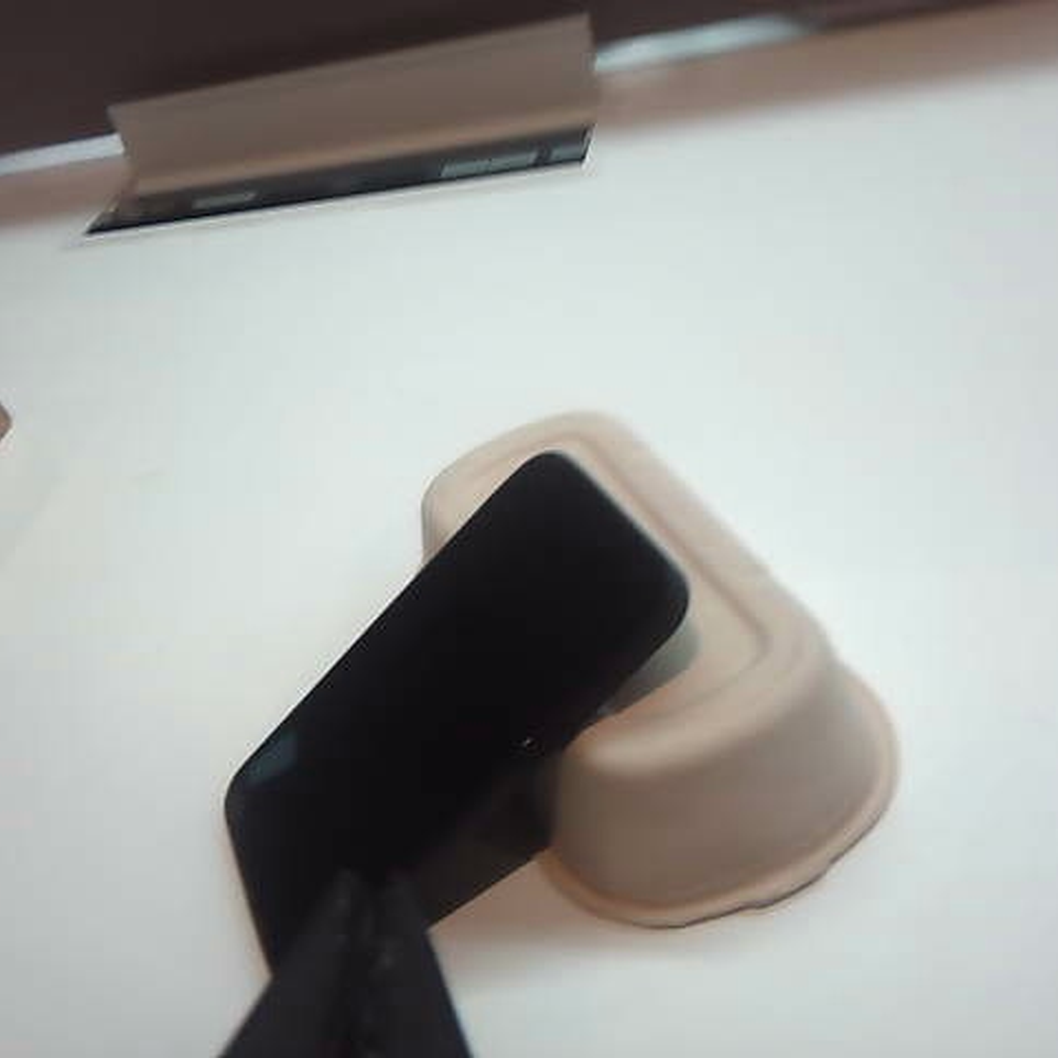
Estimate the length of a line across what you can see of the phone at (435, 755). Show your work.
True size ≈ 16.1 cm
Edges: (262, 946), (641, 531)
Size in the image = sqrt((641 - 262)^2 + (946 - 531)^2) = 562 px
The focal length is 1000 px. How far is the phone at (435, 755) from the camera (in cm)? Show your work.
Depth = focal length * true size / size in the image = 1000 * 16.1 / 562 = 28.6 cm
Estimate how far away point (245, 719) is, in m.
0.37
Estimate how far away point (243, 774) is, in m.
0.31
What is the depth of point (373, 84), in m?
0.71
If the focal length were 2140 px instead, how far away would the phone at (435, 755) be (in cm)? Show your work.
Depth = focal length * true size / size in the image = 2140 * 16.1 / 562 = 61.3 cm
